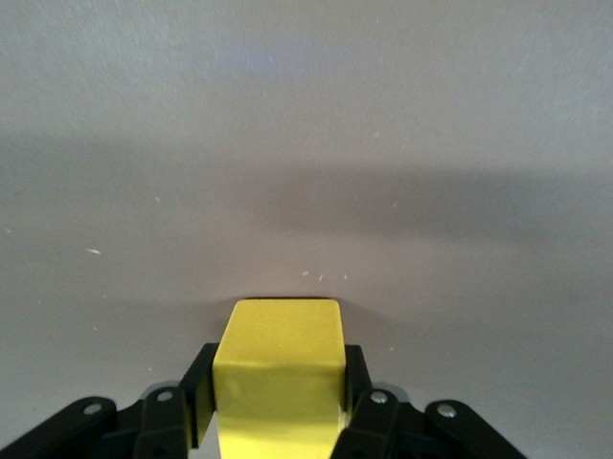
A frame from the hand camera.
A straight line from the yellow block at (278,369) to point (198,254) would be 7.2 centimeters long.
A straight line from point (578,248) to point (376,436) would be 14.3 centimeters long.
A straight line from point (343,359) to point (345,347) would be 1.4 centimeters long.
A straight line from point (338,338) to point (33,442) would be 9.8 centimeters long.
Looking at point (345,347) and point (198,254), what sits nearer the lens is point (345,347).
